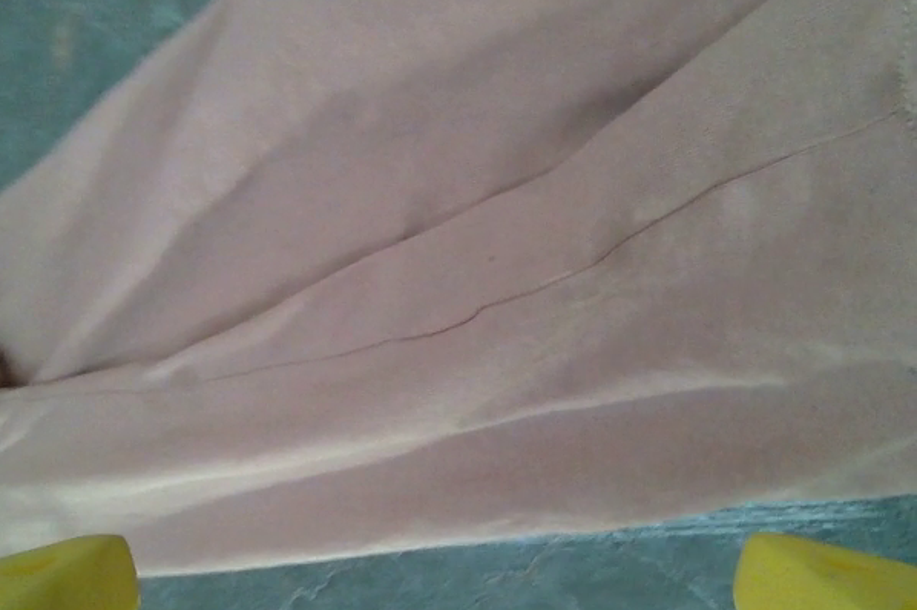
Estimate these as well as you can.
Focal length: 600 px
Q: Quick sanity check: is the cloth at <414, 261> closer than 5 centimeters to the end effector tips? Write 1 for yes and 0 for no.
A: 0
